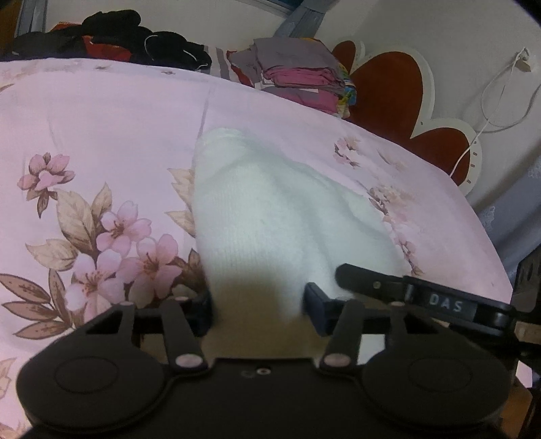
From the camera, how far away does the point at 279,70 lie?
109.7 centimetres

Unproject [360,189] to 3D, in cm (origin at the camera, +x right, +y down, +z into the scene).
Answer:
(13.8, -5.6, 33.9)

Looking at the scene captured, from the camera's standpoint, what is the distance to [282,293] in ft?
0.468

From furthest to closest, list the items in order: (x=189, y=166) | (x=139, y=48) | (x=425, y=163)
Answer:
1. (x=139, y=48)
2. (x=425, y=163)
3. (x=189, y=166)

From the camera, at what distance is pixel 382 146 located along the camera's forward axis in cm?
51.6

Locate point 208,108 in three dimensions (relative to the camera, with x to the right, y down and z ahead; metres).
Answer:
(-0.070, -0.153, 0.289)

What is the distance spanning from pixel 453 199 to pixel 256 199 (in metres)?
0.734

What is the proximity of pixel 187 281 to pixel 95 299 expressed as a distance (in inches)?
2.45

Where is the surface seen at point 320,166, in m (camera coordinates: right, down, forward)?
(0.076, -0.084, 0.326)

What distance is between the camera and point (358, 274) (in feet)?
0.551

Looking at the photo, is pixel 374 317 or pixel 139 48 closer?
pixel 374 317

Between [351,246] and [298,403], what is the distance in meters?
0.172

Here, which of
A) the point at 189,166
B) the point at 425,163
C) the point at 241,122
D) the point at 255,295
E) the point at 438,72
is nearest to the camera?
the point at 255,295

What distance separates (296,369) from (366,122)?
1.499 metres

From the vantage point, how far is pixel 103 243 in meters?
0.142

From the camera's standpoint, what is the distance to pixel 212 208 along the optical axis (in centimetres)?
15.4

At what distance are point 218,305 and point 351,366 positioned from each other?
89 mm

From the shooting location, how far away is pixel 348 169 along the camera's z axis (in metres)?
0.363

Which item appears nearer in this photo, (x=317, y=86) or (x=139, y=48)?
(x=139, y=48)

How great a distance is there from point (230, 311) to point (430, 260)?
1.112ft

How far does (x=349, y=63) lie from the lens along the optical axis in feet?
4.551

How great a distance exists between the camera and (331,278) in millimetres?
175

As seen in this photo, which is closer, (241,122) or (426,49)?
(241,122)
